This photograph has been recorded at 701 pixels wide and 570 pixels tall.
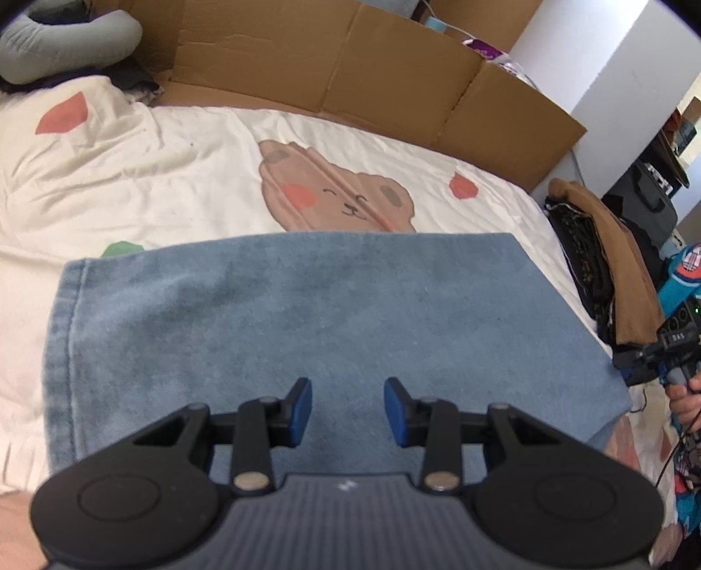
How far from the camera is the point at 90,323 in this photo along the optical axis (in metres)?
0.155

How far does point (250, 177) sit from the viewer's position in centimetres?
29.7

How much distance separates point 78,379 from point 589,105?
752 millimetres

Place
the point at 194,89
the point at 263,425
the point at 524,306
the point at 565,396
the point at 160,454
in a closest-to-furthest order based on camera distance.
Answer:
the point at 160,454, the point at 263,425, the point at 565,396, the point at 524,306, the point at 194,89

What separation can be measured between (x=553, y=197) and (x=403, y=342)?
46.6 centimetres

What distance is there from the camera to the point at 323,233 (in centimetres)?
24.5

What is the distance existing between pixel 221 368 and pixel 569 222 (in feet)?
1.846

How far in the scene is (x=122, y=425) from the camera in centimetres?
14.0

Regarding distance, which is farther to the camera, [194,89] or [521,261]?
[194,89]

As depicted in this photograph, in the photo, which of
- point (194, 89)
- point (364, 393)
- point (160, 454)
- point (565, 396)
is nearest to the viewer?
point (160, 454)

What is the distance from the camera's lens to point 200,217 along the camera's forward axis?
0.819ft

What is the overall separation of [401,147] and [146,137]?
14.00 inches

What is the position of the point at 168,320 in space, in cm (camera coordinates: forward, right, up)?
(18.0, -11.0, -0.4)

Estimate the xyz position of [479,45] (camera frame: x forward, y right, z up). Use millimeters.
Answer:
(390, 223, 457)

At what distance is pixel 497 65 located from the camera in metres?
0.366

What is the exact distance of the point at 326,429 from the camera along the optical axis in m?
0.187

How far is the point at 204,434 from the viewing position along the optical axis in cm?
8.3

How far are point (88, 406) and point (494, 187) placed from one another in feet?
1.906

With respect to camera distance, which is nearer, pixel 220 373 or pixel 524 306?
pixel 220 373

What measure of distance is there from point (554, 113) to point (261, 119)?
463mm

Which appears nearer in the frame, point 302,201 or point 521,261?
point 302,201

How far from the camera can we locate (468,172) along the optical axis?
0.478m

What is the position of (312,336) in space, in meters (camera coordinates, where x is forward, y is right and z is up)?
(0.213, -0.024, -0.015)
